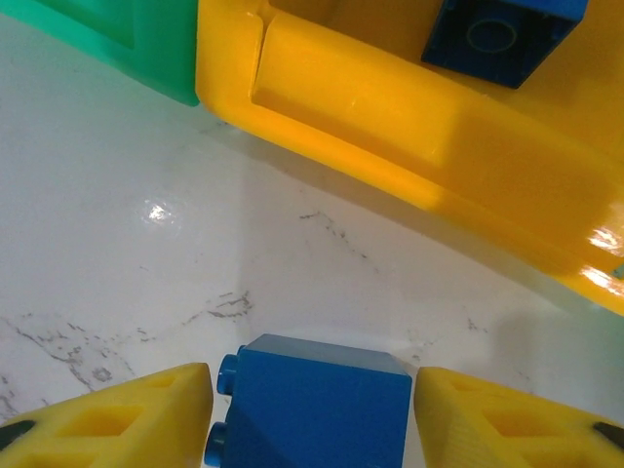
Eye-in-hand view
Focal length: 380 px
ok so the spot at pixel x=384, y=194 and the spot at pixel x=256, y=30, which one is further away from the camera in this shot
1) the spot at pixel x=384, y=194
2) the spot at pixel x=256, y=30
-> 1
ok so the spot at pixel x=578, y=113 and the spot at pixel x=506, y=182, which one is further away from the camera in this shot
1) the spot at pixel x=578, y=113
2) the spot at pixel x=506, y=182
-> 1
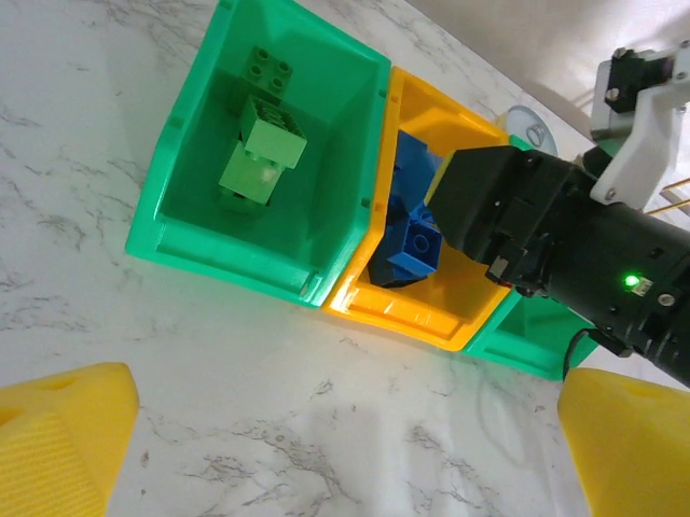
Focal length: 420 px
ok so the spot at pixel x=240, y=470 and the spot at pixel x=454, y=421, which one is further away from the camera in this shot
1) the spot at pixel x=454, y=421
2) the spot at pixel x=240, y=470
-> 1
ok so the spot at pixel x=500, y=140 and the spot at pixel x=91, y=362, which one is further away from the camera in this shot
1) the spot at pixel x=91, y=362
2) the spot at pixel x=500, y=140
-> 2
